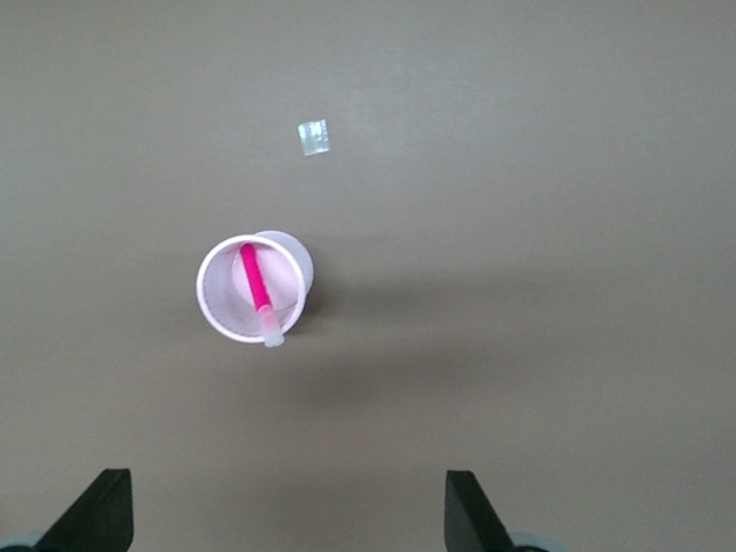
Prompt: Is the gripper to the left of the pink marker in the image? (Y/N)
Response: N

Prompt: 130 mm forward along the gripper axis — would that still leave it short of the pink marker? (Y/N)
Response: Y

